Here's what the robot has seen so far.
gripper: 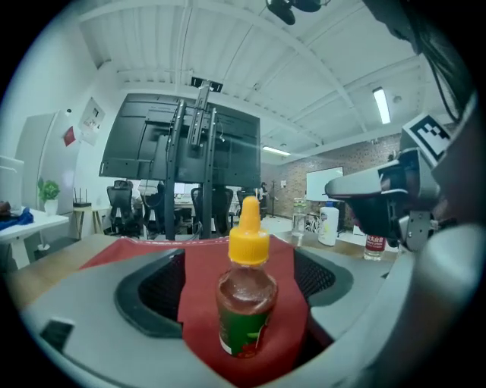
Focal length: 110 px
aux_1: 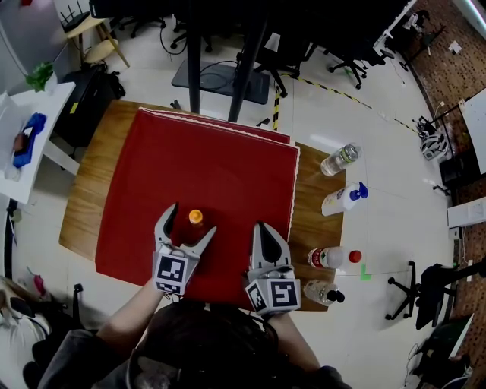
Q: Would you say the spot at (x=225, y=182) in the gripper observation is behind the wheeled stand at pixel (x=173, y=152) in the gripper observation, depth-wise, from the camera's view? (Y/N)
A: Y
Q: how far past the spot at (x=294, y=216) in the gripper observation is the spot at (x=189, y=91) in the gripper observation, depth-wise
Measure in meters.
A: 1.21 m
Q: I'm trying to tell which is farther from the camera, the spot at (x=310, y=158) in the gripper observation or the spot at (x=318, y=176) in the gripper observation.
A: the spot at (x=310, y=158) in the gripper observation
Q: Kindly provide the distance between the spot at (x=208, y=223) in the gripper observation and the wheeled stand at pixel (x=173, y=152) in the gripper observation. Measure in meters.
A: 0.48 m
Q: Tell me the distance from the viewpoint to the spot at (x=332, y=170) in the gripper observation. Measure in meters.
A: 2.95 m
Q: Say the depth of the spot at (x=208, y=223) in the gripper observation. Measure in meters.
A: 0.68 m
